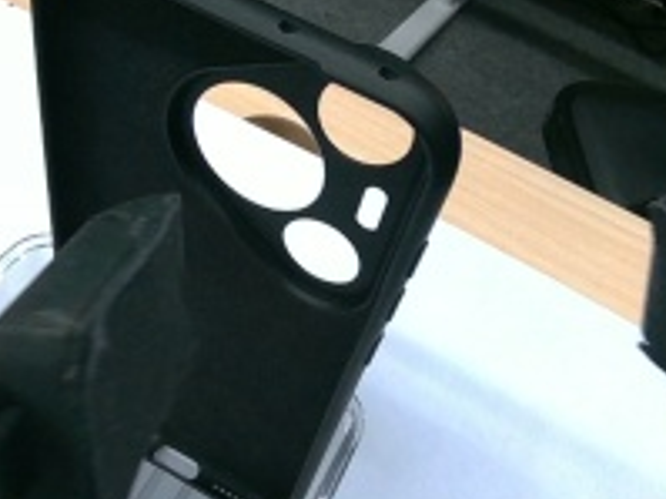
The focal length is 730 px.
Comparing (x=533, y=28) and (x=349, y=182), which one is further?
(x=533, y=28)

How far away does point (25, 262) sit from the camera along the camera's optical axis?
0.271 metres

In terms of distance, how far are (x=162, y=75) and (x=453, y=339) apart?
194 millimetres

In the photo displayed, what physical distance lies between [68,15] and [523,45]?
64.64 inches

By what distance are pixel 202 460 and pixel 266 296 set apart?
0.088 meters

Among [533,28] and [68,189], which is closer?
[68,189]

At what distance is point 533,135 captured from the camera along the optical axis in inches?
56.40

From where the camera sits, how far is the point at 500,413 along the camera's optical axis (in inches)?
10.83

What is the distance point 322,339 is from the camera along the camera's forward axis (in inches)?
6.22

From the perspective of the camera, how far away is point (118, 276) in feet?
0.250

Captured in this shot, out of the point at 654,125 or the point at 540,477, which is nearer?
the point at 540,477

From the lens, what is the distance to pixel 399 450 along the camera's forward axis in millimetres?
258

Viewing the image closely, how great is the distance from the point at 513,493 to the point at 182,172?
0.584 ft

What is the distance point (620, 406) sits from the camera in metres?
0.288

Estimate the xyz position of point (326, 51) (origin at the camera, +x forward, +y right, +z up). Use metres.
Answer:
(0.110, -0.001, 0.030)

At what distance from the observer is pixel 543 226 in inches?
14.64

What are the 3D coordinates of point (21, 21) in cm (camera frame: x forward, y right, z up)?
(35.3, -15.3, 11.2)

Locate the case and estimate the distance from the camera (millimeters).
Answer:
[232, 232], 149 millimeters
